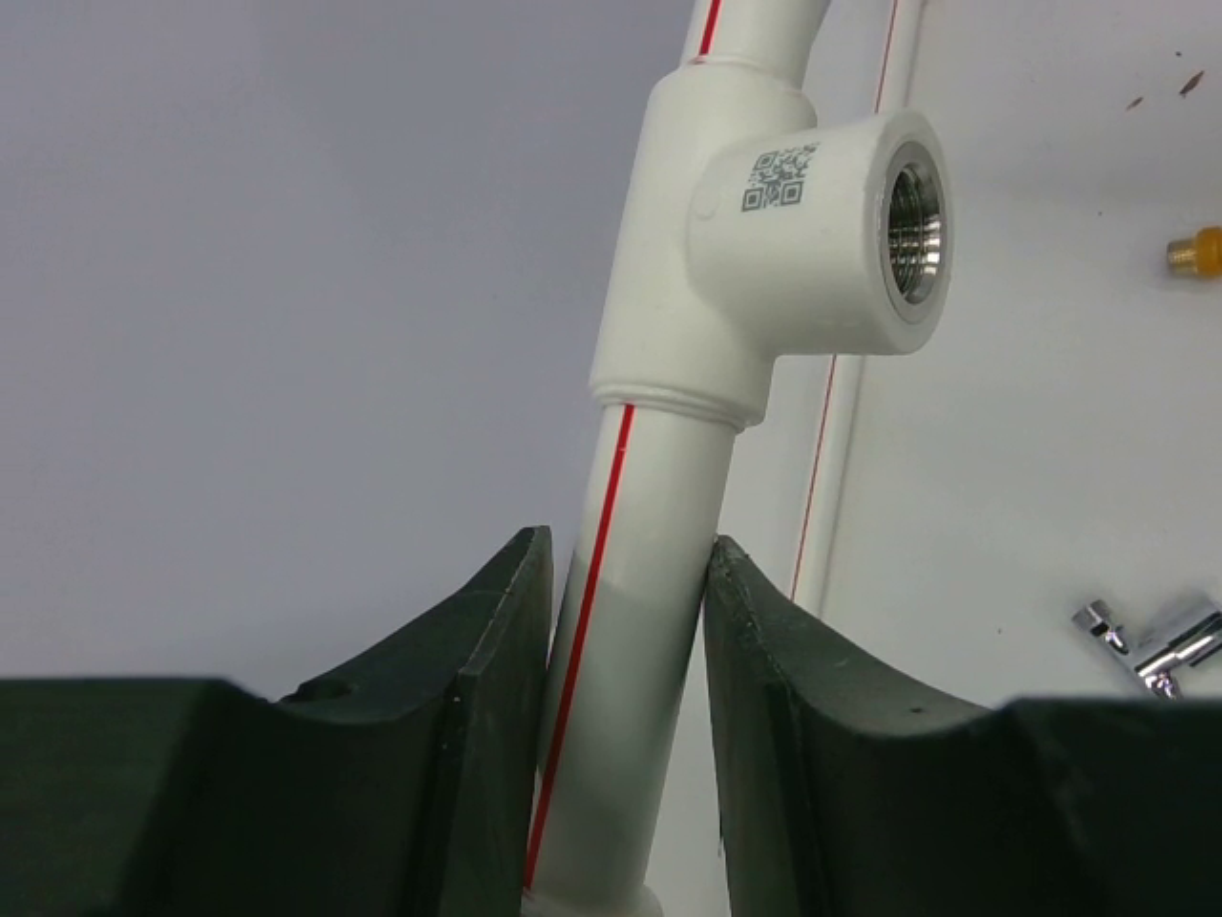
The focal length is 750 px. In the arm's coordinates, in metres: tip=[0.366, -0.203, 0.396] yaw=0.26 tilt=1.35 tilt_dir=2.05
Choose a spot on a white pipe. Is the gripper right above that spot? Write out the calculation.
White pipe: pixel (816, 543)
Spot straight below the gripper: (625, 555)
Gap right in the picture: about -0.169 m (as if seen from straight overhead; perspective puts the point's pixel right of the landing spot)
Gap up in the picture: about 0.111 m
Picture right, in the arm's axes = (cos(yaw), sin(yaw)) = (cos(0.26), sin(0.26)) = (0.966, 0.257)
Picture up, in the arm's axes = (-sin(yaw), cos(yaw)) = (-0.257, 0.966)
Move = gap right * picture right + gap up * picture up = -0.169 * (0.966, 0.257) + 0.111 * (-0.257, 0.966) = (-0.192, 0.064) m
Target = tip + move = (0.366, -0.203) + (-0.192, 0.064) = (0.174, -0.139) m
Distance to move = sqrt((-0.192)^2 + 0.064^2) = 0.202 m
Lined up (within 0.02 m)? 0.202 >= 0.02, so no
